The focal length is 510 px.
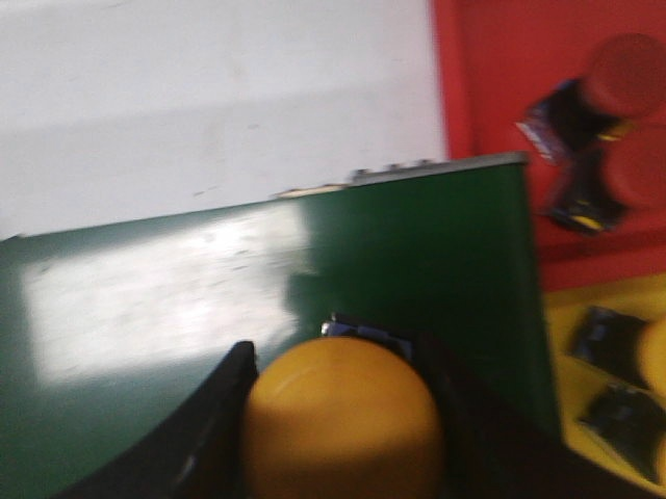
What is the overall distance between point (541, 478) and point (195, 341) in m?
0.172

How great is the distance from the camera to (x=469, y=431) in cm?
7.5

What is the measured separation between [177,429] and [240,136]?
239mm

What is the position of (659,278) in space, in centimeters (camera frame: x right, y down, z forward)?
(18.0, 2.2, 28.3)

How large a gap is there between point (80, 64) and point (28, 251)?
0.139 meters

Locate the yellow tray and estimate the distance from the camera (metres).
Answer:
(567,333), 0.284 metres

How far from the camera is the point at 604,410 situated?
0.884 ft

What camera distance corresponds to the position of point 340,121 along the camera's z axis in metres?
0.299

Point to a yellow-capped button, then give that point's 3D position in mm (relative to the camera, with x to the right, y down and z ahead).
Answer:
(343, 421), at (2, 31, 86)

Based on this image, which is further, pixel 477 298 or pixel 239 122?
pixel 239 122

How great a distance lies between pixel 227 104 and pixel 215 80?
0.016m

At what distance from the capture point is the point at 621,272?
0.257 metres

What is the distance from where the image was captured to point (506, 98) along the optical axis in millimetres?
297

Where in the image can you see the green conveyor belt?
(157, 313)

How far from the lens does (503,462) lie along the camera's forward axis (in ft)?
0.218

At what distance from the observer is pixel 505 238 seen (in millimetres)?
221

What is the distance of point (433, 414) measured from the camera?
89mm

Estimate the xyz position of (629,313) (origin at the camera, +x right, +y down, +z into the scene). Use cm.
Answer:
(16.6, 4.2, 28.6)

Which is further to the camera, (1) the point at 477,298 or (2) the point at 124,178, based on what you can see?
(2) the point at 124,178

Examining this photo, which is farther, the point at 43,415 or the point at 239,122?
the point at 239,122
